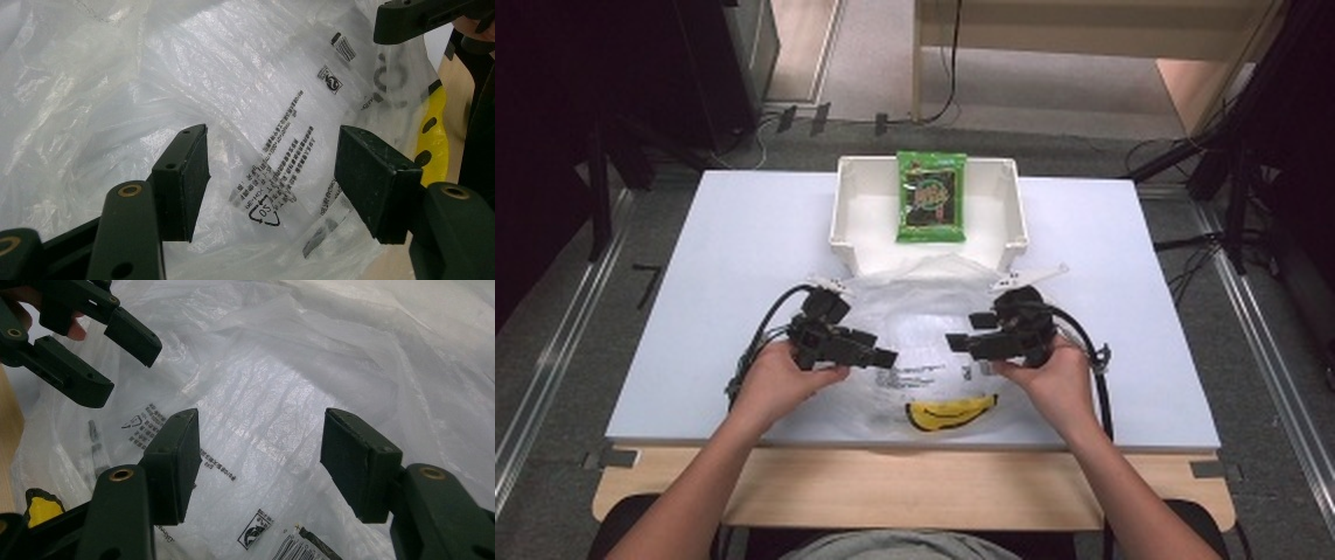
the depth at the bag located at <280, 397>?
(A) 10 inches
(B) 7 inches
-> B
how far away is the spot at pixel <359, 347> from the camera in this shot
(A) 2 inches
(B) 4 inches
(C) 7 inches
-> C
Which of the two, the spot at pixel <482, 430> or the spot at pixel <457, 300>, is further from the camera?
(A) the spot at pixel <482, 430>
(B) the spot at pixel <457, 300>
-> B
What distance separates the bag located at <280, 397> from the spot at pixel <192, 540>?
(A) 4 inches
(B) 2 inches
-> A
Relative to the camera, is the spot at pixel <339, 358> farther off than the spot at pixel <192, 540>?
(A) No
(B) Yes
-> B
Tell me how far into the scene the spot at pixel <90, 295> sits, measured from the camera.
(A) 6 inches
(B) 12 inches
(C) 4 inches
-> A
What's the 3D distance the spot at pixel <482, 430> to the spot at pixel <339, 358>?
(A) 5 inches
(B) 4 inches
-> B
